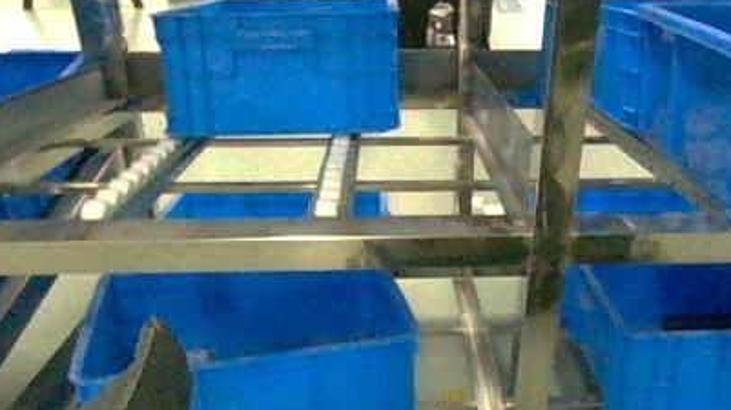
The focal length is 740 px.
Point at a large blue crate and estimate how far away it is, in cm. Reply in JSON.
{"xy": [256, 64], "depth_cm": 96.3}
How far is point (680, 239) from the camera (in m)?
0.711
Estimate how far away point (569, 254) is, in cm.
72.1
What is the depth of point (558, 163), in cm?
66.5
